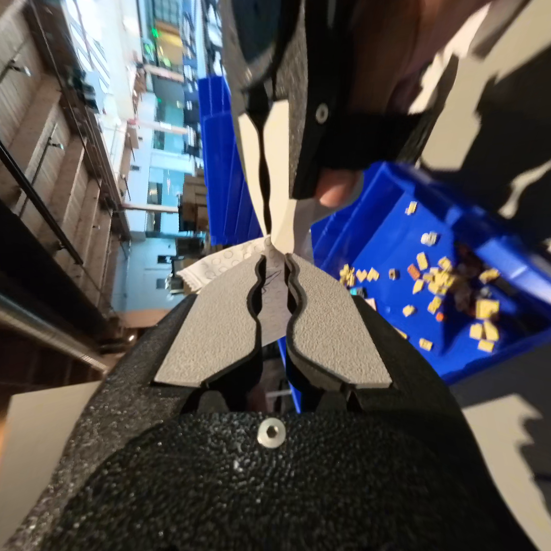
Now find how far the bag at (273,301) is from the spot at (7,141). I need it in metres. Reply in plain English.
The straight-line distance between the spot at (7,141) and the bag at (273,301) is 5.532 m.
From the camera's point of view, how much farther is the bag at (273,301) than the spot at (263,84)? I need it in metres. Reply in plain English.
The camera's distance to the bag at (273,301) is greater than its distance to the spot at (263,84) by 0.037 m.
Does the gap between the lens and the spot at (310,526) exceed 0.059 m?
No.
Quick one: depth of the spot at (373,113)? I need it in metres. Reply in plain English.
Along the camera's viewing axis, the spot at (373,113) is 0.101 m out.
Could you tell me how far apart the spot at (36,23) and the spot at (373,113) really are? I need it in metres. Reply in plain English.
The distance separating the spot at (36,23) and the spot at (373,113) is roughly 6.762 m.
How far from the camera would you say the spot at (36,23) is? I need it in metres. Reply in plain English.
Measured from the camera, the spot at (36,23) is 3.784 m away.
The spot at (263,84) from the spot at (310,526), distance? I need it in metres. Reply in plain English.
The vector from the spot at (263,84) to the spot at (310,526) has a length of 0.162 m.
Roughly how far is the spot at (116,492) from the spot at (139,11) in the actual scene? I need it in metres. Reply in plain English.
A straight line from the spot at (116,492) to the spot at (139,11) would be 7.067 m long.
